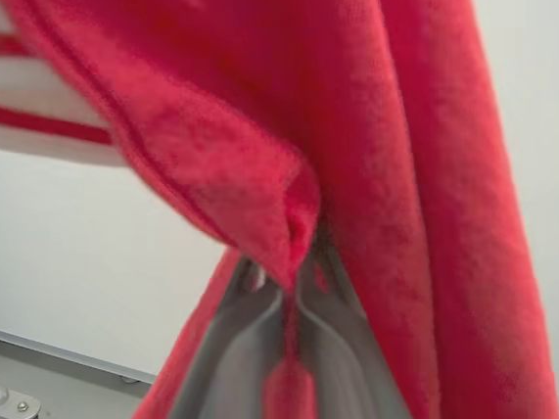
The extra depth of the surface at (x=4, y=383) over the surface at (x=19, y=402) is 0.13 m.
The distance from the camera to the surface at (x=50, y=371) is 0.87 m.
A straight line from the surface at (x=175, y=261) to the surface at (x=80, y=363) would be 0.29 m long.
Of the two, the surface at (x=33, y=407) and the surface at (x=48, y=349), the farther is the surface at (x=48, y=349).
